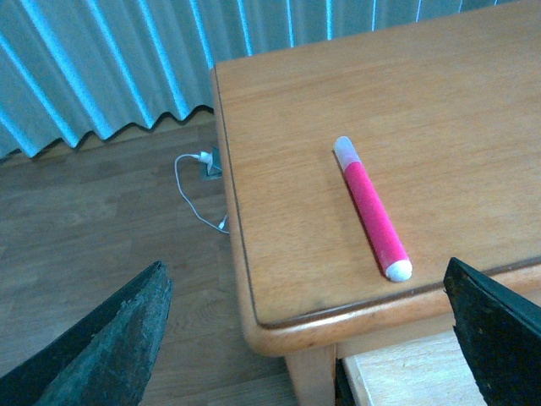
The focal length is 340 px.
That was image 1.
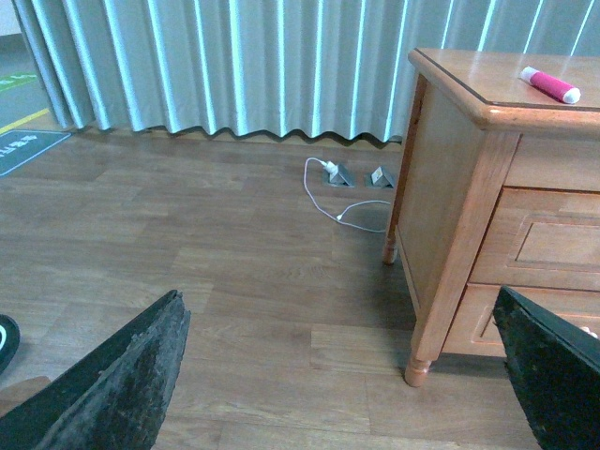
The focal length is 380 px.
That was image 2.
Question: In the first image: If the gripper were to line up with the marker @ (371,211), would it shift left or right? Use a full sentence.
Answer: For alignment with the marker @ (371,211), the direction of travel is right.

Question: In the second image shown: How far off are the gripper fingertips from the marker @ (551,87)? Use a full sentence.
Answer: Measured from the fingertips, the marker @ (551,87) is 44.4 centimetres away.

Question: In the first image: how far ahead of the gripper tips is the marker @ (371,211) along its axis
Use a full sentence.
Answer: The approach depth from the fingertips to the marker @ (371,211) is about 11.0 centimetres.

